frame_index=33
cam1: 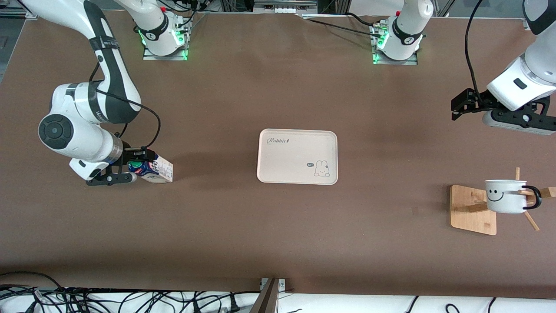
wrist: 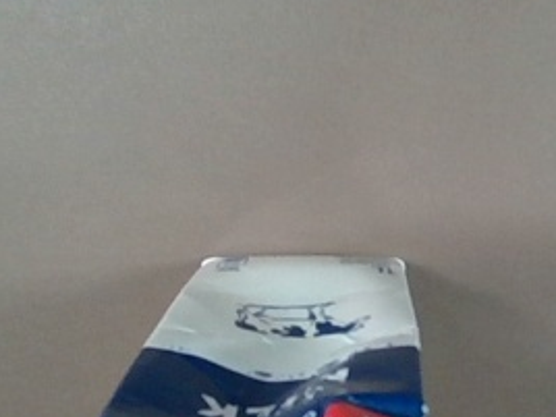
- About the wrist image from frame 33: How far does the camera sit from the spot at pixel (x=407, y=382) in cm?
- 17.1 centimeters
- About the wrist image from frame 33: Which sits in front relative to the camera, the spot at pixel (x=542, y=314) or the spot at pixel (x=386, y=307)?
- The spot at pixel (x=386, y=307)
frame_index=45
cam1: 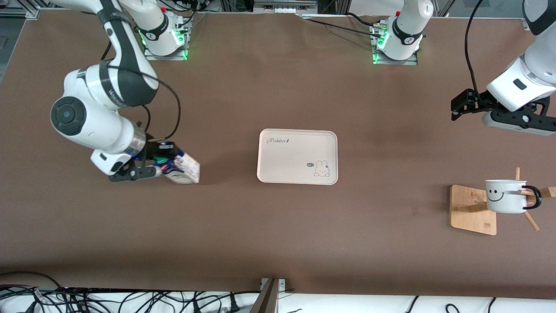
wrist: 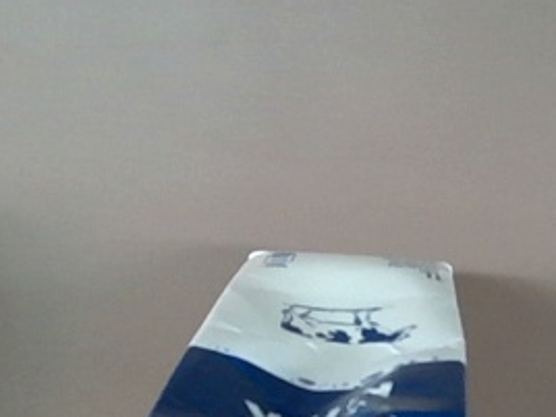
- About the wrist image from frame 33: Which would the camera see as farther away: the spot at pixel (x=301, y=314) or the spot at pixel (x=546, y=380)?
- The spot at pixel (x=546, y=380)
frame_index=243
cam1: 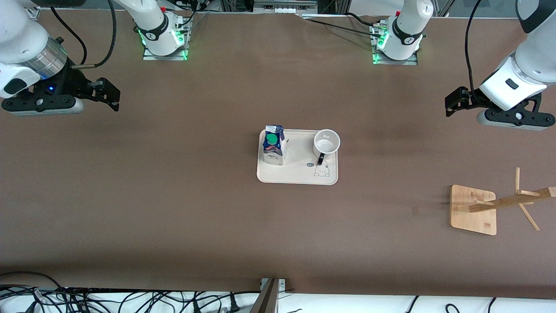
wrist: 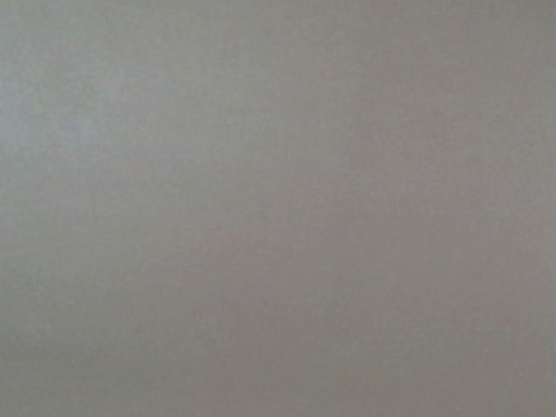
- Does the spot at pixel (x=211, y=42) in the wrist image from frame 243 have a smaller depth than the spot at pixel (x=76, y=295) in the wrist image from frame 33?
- No
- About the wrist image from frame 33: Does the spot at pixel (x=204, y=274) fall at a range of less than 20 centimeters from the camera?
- No
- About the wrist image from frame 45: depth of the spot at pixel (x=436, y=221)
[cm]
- 35.7 centimeters
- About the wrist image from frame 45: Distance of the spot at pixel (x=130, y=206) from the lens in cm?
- 39.3 centimeters
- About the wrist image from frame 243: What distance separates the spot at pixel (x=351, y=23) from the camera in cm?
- 56.5 centimeters
